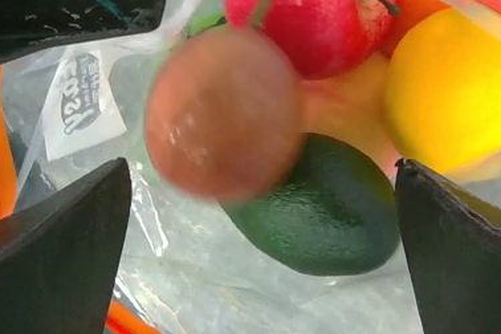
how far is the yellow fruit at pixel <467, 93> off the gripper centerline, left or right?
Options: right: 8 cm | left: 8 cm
right: 8 cm
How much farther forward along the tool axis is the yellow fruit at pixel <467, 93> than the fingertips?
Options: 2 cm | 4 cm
4 cm
